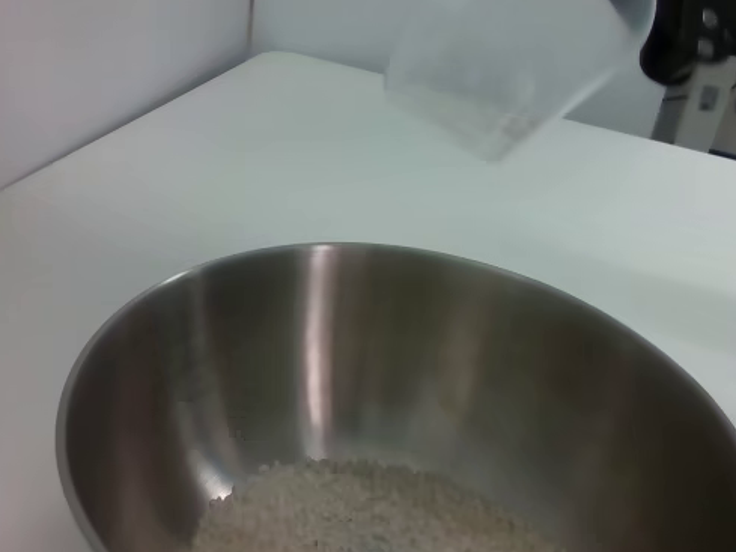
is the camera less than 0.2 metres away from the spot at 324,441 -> no
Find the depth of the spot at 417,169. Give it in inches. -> 26.5 inches
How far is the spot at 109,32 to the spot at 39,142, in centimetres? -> 9.8 centimetres
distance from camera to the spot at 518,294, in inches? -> 14.9 inches
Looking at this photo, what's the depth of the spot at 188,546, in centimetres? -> 33.7 centimetres
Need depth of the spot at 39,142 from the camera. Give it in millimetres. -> 590 millimetres
